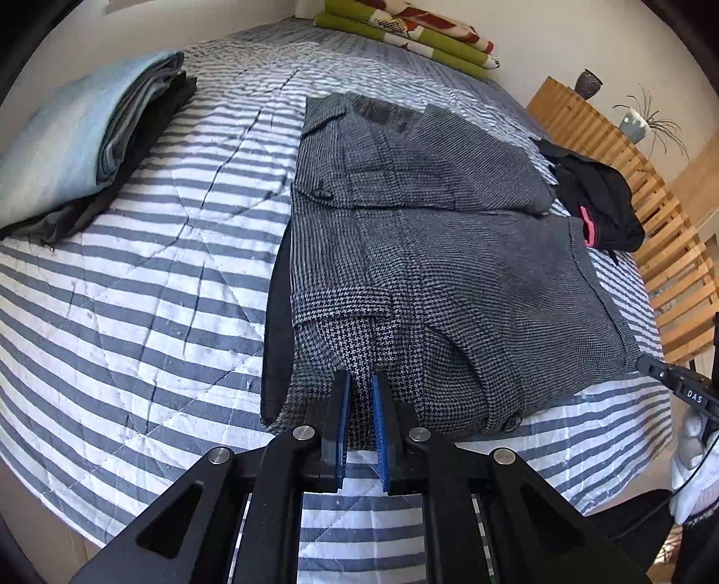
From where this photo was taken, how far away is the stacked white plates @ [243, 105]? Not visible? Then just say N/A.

N/A

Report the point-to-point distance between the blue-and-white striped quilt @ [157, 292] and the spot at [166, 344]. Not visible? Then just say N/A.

It comes to 0.038 metres.

